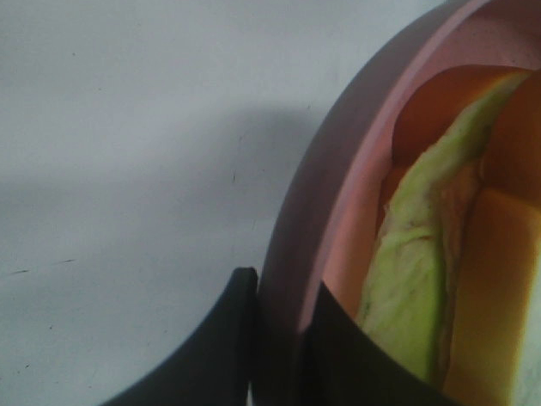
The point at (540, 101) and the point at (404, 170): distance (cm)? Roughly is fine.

4

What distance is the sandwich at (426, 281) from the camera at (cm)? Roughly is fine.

13

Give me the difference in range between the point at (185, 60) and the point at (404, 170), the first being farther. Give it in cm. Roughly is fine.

14

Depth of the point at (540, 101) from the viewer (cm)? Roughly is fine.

11

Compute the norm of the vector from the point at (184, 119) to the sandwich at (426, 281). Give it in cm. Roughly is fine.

20

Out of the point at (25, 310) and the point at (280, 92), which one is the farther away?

point at (280, 92)

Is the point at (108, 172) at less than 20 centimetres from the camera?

no

